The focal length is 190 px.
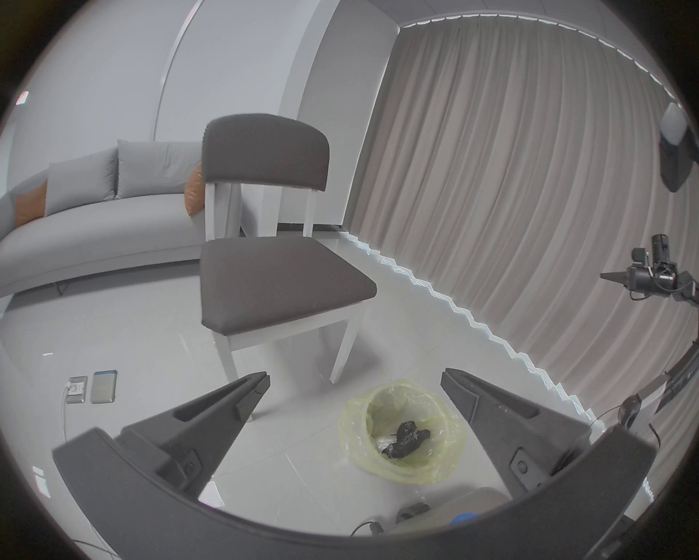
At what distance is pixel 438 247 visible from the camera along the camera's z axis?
1501 mm

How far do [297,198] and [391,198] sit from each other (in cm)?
95.8

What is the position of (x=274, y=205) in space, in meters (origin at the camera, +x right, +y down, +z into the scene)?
(-0.462, -0.461, 1.061)

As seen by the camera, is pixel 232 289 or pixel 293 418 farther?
pixel 293 418

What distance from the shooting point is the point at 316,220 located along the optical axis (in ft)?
6.923

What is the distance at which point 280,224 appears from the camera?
1864mm

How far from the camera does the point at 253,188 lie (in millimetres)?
1051

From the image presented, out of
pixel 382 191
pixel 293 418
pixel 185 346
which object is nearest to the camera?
pixel 293 418

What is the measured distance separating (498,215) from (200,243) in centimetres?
190.2

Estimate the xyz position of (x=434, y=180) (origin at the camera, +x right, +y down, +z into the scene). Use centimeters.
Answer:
(71.9, -85.9, 141.0)

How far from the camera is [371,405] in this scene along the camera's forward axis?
0.394m

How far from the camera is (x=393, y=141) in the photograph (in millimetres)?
1619

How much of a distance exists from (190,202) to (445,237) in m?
1.732

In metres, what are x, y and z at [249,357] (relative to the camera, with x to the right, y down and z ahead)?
(-0.387, 0.296, 0.648)

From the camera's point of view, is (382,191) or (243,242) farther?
(382,191)

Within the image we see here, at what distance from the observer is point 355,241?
2.233 metres

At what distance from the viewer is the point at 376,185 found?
1867 millimetres

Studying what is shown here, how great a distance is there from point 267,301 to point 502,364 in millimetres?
1395

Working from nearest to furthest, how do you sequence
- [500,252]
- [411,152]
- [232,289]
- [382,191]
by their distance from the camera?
[232,289]
[500,252]
[411,152]
[382,191]

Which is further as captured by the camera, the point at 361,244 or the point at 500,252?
the point at 361,244

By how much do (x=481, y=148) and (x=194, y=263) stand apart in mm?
2264

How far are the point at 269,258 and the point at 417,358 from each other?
814 mm

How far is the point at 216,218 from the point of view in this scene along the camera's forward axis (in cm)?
83.0
